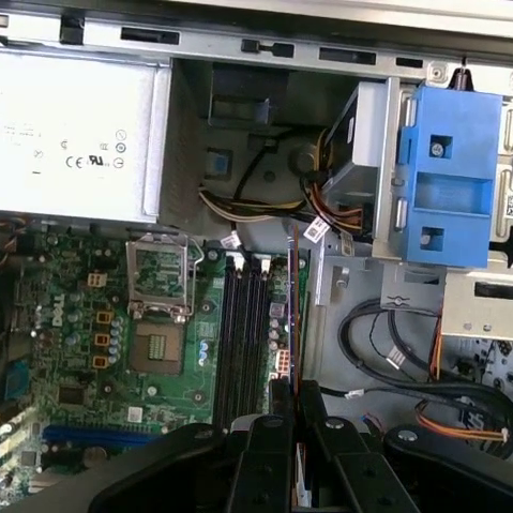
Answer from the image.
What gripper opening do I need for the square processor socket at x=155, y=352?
It's about 4.2cm across.
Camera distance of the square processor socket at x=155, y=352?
The square processor socket at x=155, y=352 sits about 34.8cm away.
